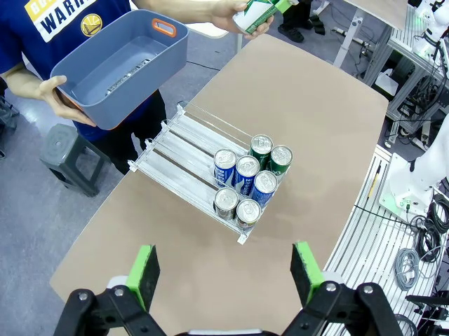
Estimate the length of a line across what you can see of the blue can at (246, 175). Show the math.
Real size: about 4.1 cm
Endpoints: (236, 172), (254, 177)
Size in pixels = sqrt((254 - 236)^2 + (177 - 172)^2) = 19 px
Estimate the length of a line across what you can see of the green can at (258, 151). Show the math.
Real size: about 4.6 cm
Endpoints: (250, 149), (269, 154)
Size in pixels = sqrt((269 - 250)^2 + (154 - 149)^2) = 20 px
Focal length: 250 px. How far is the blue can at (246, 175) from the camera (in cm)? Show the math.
Depth = focal length * real size / size in pixels = 250 * 4.1 / 19 = 53.9 cm
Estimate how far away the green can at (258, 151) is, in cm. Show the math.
Depth = focal length * real size / size in pixels = 250 * 4.6 / 20 = 57.5 cm
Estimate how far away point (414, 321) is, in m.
0.609
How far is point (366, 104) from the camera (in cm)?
80.8
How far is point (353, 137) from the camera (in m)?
0.749
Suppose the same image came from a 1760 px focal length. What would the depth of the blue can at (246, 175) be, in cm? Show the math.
Depth = focal length * real size / size in pixels = 1760 * 4.1 / 19 = 379.8 cm
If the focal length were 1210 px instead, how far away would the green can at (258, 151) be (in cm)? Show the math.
Depth = focal length * real size / size in pixels = 1210 * 4.6 / 20 = 278.3 cm
